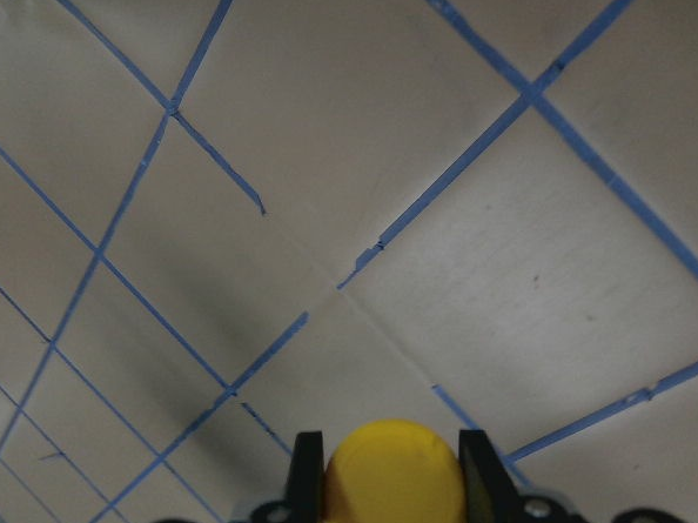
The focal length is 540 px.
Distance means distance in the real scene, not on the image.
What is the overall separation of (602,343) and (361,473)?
361 millimetres

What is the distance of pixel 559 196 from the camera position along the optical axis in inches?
16.11

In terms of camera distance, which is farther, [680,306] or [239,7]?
[239,7]

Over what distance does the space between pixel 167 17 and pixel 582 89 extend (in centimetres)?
36.4

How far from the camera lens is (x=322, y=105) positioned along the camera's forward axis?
465 mm

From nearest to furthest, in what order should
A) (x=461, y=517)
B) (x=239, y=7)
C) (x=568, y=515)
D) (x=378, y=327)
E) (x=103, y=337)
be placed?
(x=568, y=515) < (x=461, y=517) < (x=239, y=7) < (x=378, y=327) < (x=103, y=337)

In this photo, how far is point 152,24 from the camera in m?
0.51

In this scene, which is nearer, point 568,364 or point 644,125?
point 644,125

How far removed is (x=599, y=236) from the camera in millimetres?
409

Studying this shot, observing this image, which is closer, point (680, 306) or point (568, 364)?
point (680, 306)

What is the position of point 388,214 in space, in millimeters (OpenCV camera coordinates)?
(35, -42, 480)

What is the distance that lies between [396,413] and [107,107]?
444 mm

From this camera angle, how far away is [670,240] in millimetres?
388

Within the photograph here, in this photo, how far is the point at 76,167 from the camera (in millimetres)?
638

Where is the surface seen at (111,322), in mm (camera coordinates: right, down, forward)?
(-322, 83, 738)

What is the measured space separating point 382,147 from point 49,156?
43.2 centimetres

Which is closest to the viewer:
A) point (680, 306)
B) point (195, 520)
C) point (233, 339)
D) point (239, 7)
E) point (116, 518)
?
point (680, 306)

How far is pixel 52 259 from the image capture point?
738 millimetres

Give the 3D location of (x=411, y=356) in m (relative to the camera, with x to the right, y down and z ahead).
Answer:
(0.062, 0.094, 0.535)

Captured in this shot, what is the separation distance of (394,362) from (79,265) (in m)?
0.44

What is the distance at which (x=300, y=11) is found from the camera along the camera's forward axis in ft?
1.44

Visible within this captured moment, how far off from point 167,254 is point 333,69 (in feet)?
1.01

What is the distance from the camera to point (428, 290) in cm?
49.5
